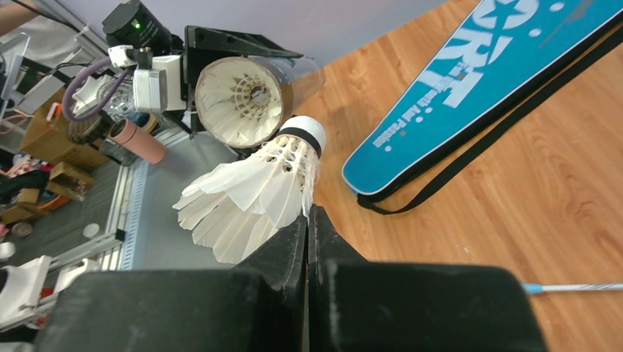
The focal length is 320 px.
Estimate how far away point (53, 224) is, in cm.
264.0
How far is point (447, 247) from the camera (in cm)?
45.1
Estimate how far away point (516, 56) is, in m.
0.531
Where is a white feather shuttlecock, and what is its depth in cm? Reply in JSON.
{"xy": [239, 100], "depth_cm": 24.7}
